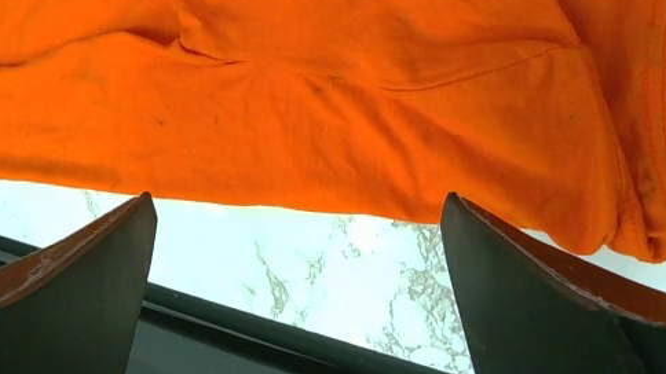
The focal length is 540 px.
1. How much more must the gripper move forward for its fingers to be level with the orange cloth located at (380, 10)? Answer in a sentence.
The orange cloth located at (380, 10) lies ahead of the gripper tips, along the gripper axis, by 13 centimetres.
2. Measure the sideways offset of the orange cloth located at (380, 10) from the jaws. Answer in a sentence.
The left-right offset of the orange cloth located at (380, 10) with respect to the end effector is 4 centimetres right.
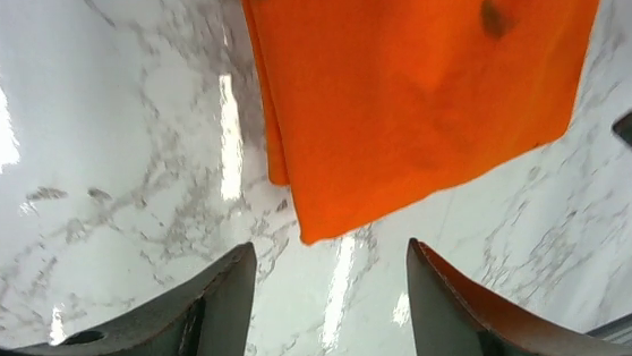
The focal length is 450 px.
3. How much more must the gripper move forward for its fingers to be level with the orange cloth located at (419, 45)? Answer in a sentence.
The orange cloth located at (419, 45) lies ahead of the gripper tips, along the gripper axis, by 10 centimetres.
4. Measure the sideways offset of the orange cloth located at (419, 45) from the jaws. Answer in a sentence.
The left-right offset of the orange cloth located at (419, 45) with respect to the end effector is 4 centimetres right.
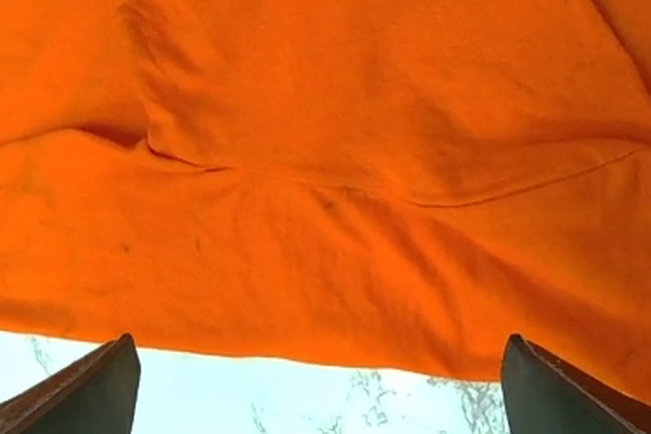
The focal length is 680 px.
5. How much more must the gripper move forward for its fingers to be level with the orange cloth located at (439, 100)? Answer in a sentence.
The orange cloth located at (439, 100) lies ahead of the gripper tips, along the gripper axis, by 12 centimetres.
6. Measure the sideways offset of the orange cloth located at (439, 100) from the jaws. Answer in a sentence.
The left-right offset of the orange cloth located at (439, 100) with respect to the end effector is 4 centimetres right.
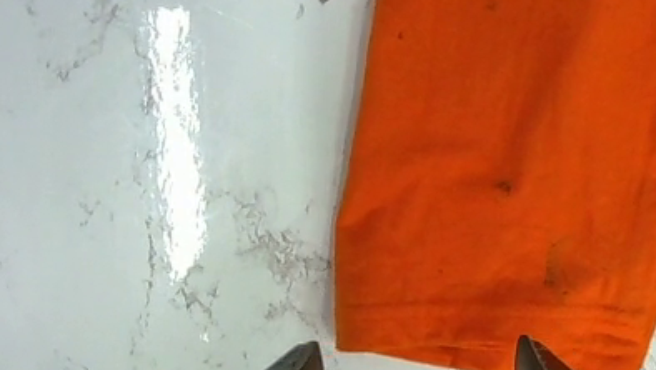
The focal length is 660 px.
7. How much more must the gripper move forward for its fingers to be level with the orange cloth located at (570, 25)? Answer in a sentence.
The orange cloth located at (570, 25) lies ahead of the gripper tips, along the gripper axis, by 17 centimetres.
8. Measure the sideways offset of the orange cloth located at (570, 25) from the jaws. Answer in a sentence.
The left-right offset of the orange cloth located at (570, 25) with respect to the end effector is 6 centimetres right.
